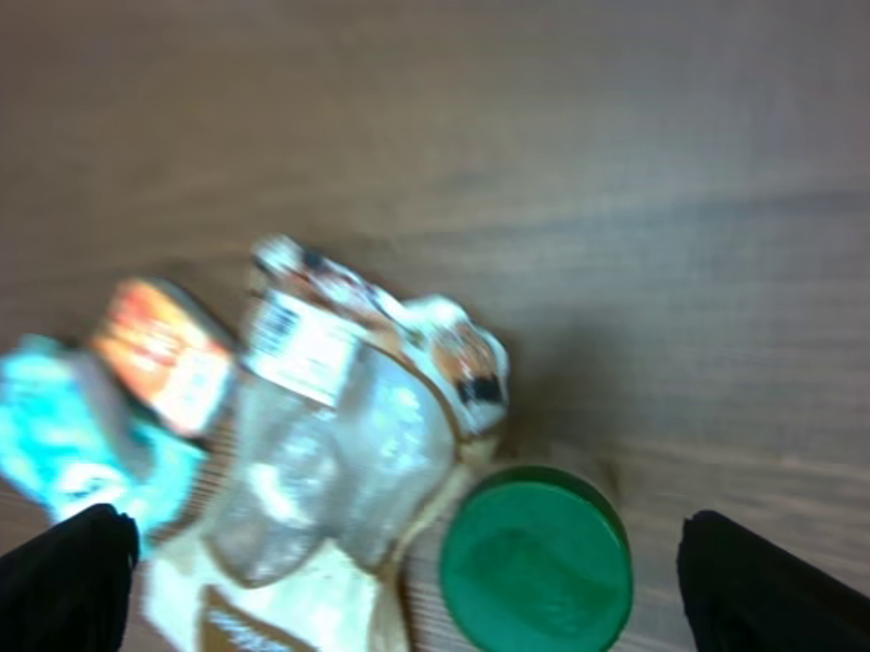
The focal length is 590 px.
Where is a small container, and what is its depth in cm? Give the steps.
Position in the image: (535, 555)
Opposite edges: (441, 558), (629, 558)
Span in the image = 629 - 441 = 188 px
Real span ≈ 6.3 cm
Distance = focal length × real span / span in the image = 590 × 6.3 / 188 = 19.8 cm
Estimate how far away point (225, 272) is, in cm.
32.2
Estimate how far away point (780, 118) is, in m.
0.256
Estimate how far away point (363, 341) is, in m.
0.268
